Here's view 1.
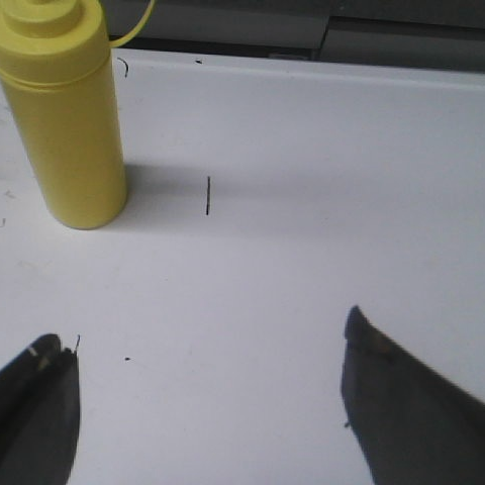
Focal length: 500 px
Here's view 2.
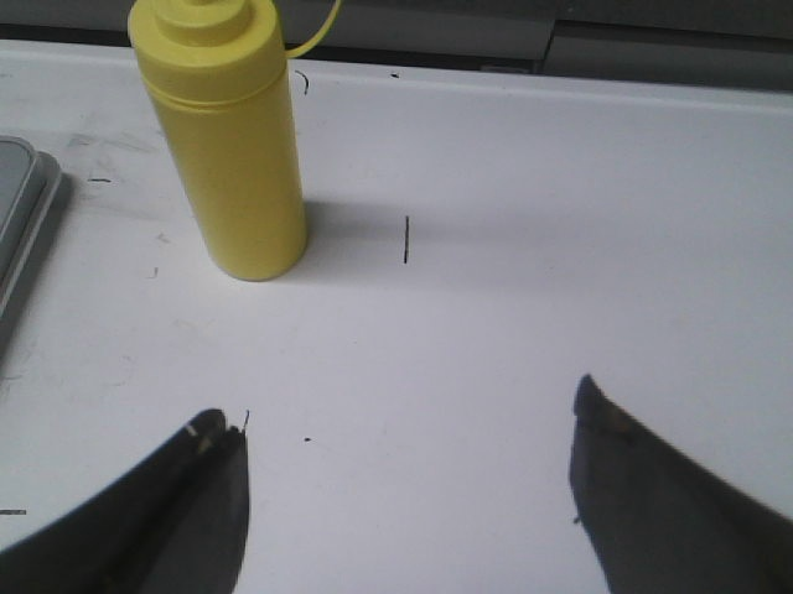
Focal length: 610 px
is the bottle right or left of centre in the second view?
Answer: left
